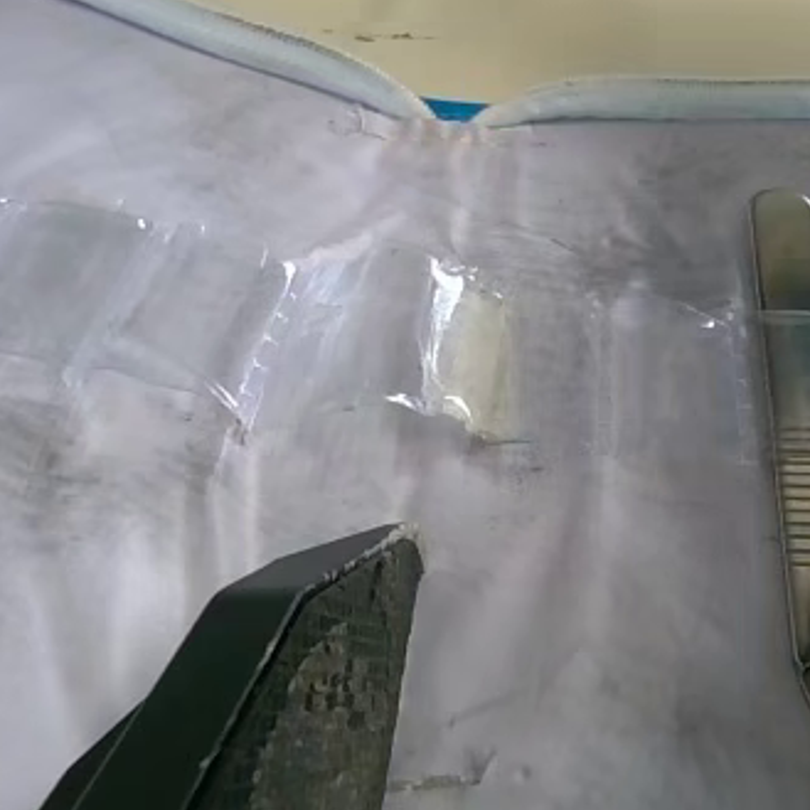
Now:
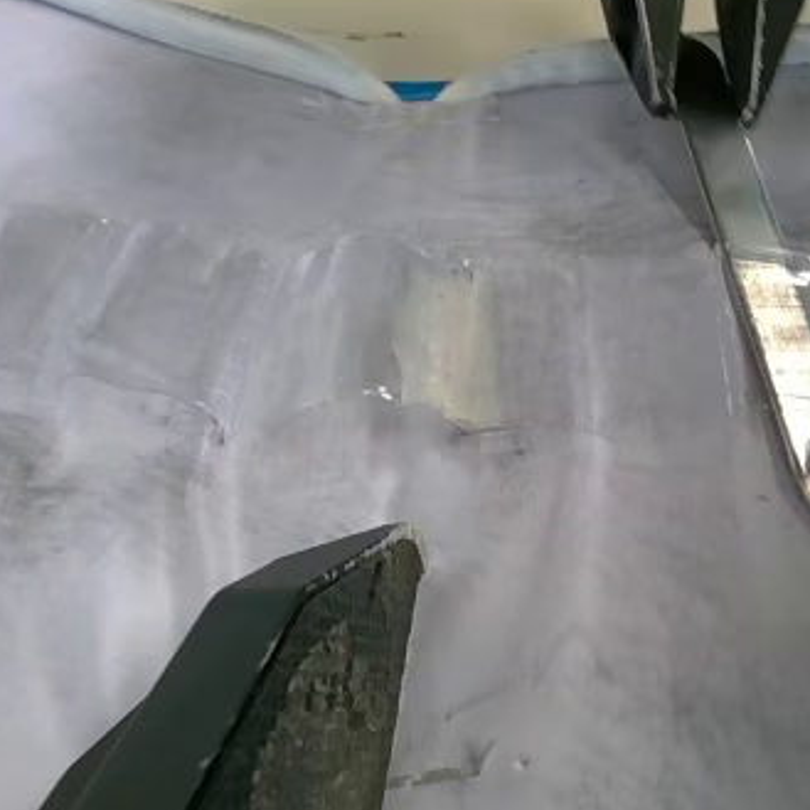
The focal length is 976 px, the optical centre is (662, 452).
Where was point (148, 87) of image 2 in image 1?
[190, 95]
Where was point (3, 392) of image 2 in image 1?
[32, 383]
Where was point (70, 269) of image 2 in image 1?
[104, 267]
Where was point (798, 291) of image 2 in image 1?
moved
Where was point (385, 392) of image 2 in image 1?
[407, 401]
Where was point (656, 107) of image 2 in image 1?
moved
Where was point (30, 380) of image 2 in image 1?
[59, 372]
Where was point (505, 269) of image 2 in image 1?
[530, 289]
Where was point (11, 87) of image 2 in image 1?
[56, 89]
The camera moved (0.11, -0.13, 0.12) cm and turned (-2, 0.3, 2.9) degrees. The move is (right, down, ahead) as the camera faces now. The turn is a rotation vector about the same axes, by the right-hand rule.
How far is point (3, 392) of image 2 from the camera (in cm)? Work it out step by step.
Match in image 1: (32, 383)
Lens distortion: too large to triangulate
Estimated depth ≈ 11.8 cm
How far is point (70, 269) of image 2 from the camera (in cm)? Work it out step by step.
Match in image 1: (104, 267)
Lens distortion: too large to triangulate
Estimated depth ≈ 13.6 cm
